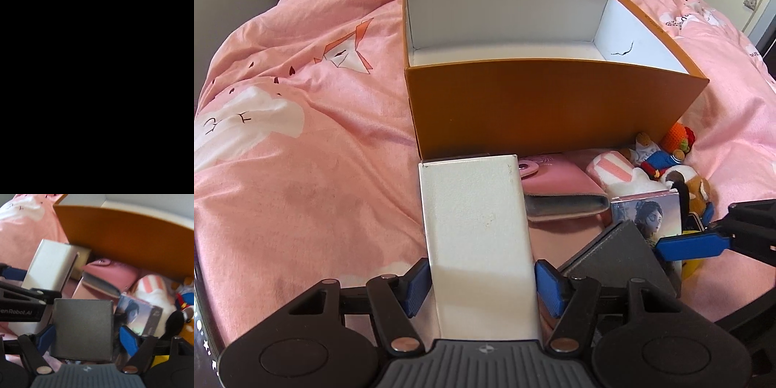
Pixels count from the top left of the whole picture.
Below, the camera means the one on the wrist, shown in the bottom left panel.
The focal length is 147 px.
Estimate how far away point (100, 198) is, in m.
0.34
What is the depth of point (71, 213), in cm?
20.4
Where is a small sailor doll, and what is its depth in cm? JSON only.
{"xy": [189, 296], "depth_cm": 19.1}
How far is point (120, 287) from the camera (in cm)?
20.0
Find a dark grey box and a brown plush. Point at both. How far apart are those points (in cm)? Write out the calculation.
Dark grey box: at (83, 325), depth ≈ 14.4 cm
Brown plush: at (193, 323), depth ≈ 15.6 cm
Difference in the image plane ≈ 14.7 cm
Depth difference = 15.6 - 14.4 = 1.2 cm
Straight-line distance = sqrt(difference in the image plane^2 + depth difference^2) = sqrt(14.7^2 + 1.2^2) = 14.7 cm
